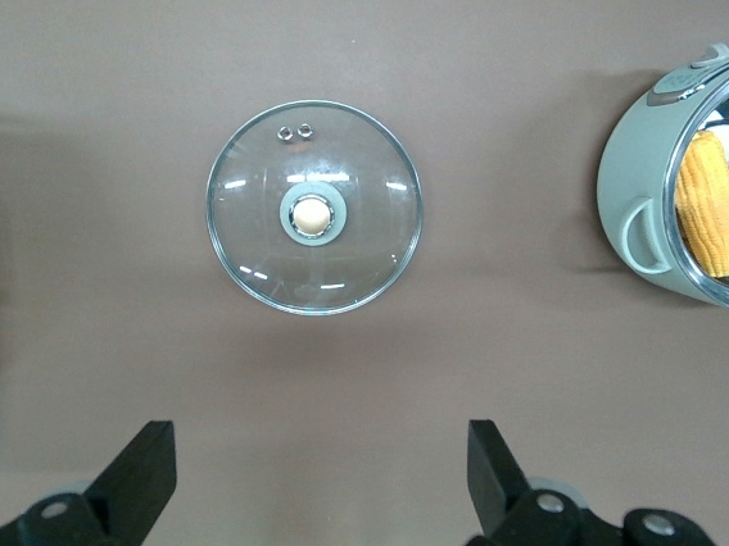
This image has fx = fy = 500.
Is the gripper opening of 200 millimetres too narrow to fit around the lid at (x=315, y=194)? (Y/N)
Y

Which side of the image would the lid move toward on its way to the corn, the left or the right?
right

